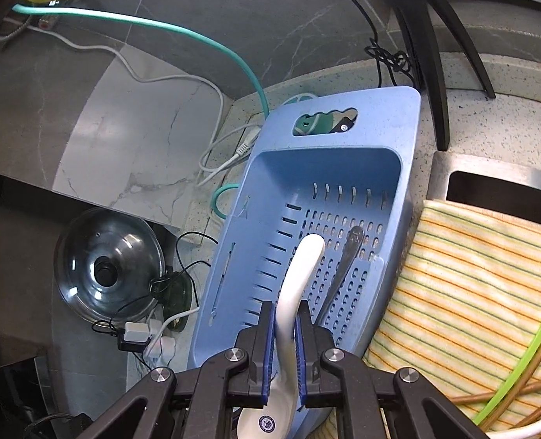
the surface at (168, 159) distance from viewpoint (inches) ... 16.3
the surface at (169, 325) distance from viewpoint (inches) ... 17.9
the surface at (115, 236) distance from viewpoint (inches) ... 19.4
